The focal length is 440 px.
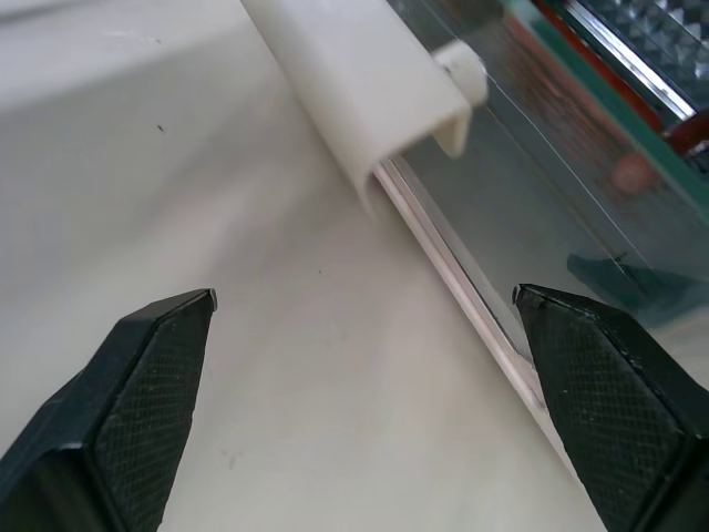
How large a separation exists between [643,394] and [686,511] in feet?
0.050

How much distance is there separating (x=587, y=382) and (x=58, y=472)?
79 mm

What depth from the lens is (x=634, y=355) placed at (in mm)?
65

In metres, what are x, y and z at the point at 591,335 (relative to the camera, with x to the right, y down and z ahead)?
(0.041, 0.012, 0.073)

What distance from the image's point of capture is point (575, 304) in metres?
0.081

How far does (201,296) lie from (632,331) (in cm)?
8.0

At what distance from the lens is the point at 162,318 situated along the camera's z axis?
0.075m

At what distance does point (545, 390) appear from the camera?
0.292 ft

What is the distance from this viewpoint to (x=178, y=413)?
0.078 metres

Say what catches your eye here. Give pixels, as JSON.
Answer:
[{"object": "cream bar handle", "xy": [356, 95]}]

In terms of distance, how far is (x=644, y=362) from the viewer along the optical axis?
0.063 metres

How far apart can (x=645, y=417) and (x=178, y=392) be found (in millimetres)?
75

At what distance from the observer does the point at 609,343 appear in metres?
0.068

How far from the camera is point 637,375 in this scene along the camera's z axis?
0.062m

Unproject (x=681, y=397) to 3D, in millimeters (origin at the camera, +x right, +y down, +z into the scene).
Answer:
(45, 18, 58)
